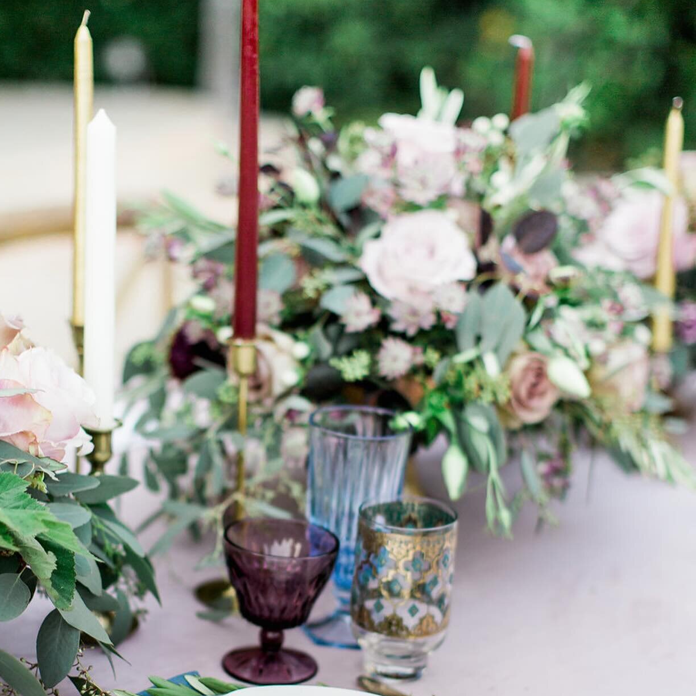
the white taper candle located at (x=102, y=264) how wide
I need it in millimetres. 22 mm
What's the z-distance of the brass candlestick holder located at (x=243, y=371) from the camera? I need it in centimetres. 139.3 cm
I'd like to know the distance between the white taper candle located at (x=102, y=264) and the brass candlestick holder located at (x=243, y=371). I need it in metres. 0.167 m
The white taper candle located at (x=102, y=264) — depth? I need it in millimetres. 1292 mm
